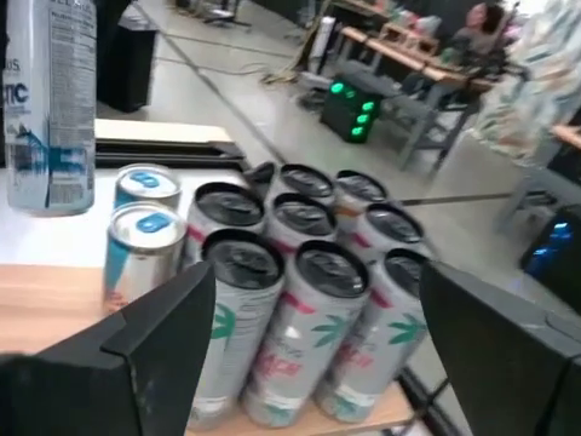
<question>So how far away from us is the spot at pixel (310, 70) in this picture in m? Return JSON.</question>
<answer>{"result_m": 4.01}</answer>
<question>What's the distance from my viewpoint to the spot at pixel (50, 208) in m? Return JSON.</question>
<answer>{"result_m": 0.28}</answer>
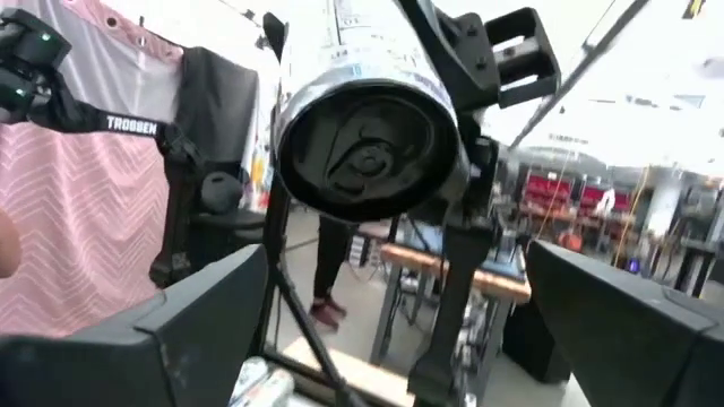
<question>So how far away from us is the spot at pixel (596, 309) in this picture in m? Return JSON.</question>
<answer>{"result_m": 0.08}</answer>
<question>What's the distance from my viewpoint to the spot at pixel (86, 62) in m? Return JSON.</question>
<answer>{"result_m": 1.85}</answer>
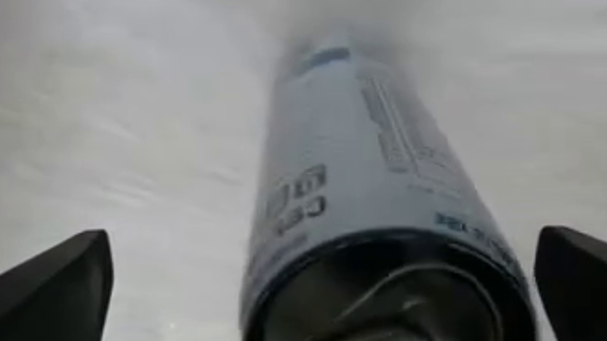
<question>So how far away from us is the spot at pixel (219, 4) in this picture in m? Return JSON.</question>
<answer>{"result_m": 0.24}</answer>
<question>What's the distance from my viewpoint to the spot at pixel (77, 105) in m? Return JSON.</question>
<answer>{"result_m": 0.25}</answer>
